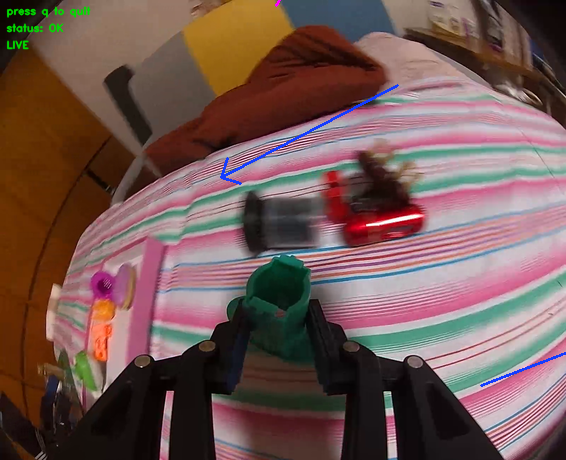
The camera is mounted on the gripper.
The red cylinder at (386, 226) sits 0.16 m from the camera.
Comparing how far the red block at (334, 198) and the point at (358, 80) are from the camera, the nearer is the red block at (334, 198).
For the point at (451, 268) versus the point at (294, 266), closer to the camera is the point at (294, 266).
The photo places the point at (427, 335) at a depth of 0.12 m.
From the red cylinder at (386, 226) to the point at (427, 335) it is 0.09 m.
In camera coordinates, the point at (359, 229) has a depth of 0.16 m.
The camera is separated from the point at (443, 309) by 0.12 m.
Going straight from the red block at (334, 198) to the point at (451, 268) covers 0.12 m.
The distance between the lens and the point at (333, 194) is 0.17 m.
